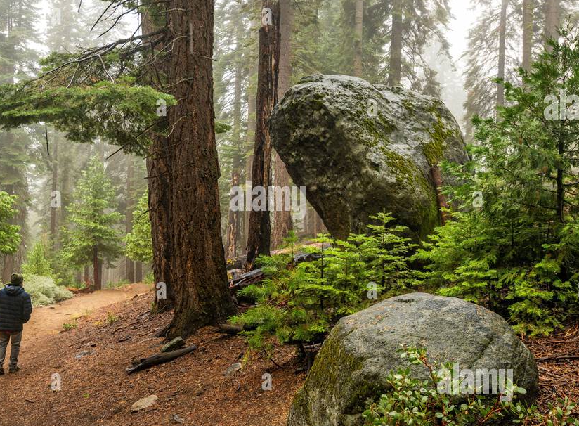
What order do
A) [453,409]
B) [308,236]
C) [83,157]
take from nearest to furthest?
1. [453,409]
2. [308,236]
3. [83,157]

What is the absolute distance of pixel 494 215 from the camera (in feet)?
17.8

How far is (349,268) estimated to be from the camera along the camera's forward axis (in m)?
5.34

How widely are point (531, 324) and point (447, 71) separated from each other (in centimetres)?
5970

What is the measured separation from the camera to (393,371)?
11.5 ft

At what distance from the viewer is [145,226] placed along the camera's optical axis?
21.0 metres

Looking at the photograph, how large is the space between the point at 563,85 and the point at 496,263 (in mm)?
2204

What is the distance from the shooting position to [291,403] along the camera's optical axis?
4.88 m

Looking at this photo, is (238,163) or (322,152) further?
(238,163)

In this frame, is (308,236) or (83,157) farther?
(83,157)

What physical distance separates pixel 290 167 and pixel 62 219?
2750cm

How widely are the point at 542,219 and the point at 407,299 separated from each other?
220cm

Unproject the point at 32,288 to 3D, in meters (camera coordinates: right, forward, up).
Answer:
(-10.88, 17.81, -3.20)

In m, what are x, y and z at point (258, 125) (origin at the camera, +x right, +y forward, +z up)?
(-0.73, 10.17, 2.00)

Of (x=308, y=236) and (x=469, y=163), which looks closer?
(x=469, y=163)

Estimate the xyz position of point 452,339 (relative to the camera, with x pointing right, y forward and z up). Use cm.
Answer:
(141, 382, -111)

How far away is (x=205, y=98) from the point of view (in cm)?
802

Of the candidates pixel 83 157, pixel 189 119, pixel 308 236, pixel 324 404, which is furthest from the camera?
pixel 83 157

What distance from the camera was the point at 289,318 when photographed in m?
5.16

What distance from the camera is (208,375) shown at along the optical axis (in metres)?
6.29

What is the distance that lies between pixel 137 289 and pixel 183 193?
49.0 feet

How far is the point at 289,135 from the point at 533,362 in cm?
562

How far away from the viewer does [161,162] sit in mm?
9947
